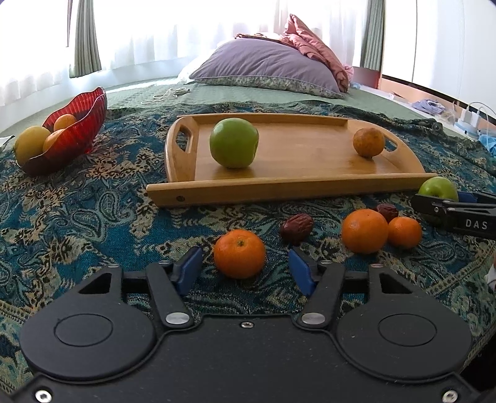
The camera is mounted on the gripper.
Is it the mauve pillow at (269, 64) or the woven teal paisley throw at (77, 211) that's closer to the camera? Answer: The woven teal paisley throw
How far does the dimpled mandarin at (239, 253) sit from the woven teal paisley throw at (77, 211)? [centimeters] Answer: Approx. 19.2 centimeters
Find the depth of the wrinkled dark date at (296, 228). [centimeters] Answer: Approx. 17.4 centimeters
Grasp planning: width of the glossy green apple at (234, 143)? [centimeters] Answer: Approx. 5.3 centimeters
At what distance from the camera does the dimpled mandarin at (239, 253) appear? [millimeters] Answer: Approx. 144 millimeters
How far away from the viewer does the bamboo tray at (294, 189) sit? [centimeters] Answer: Approx. 22.1 centimeters
